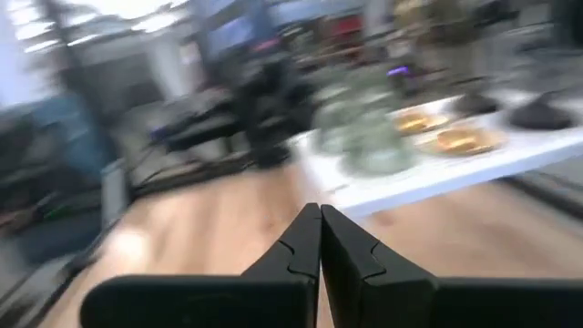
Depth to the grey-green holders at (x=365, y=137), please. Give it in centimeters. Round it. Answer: 26 cm
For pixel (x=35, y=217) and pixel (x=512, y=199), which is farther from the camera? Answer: Pixel (x=35, y=217)
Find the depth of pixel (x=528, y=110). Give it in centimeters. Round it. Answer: 30 cm
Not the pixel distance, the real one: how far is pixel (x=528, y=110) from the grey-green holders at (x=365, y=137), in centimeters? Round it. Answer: 18 cm
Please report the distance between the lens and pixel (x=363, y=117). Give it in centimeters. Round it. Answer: 27 cm
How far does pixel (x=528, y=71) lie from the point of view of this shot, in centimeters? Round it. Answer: 445 cm
